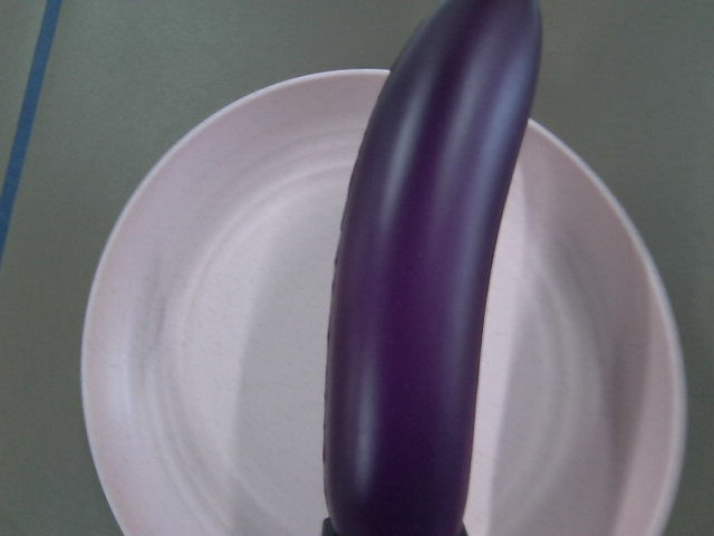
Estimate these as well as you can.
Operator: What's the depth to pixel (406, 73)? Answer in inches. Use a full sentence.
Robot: From where the picture was taken, pixel (406, 73) is about 4.7 inches away.
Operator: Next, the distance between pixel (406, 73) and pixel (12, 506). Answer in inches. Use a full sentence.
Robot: The straight-line distance between pixel (406, 73) and pixel (12, 506) is 11.7 inches.
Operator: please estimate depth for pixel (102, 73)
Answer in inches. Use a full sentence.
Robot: Pixel (102, 73) lies at roughly 11.6 inches from the camera.
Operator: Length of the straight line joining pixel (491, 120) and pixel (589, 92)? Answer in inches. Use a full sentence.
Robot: The real-world distance between pixel (491, 120) and pixel (589, 92) is approximately 6.0 inches.
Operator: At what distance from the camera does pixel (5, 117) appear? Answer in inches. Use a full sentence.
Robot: The depth of pixel (5, 117) is 12.0 inches.
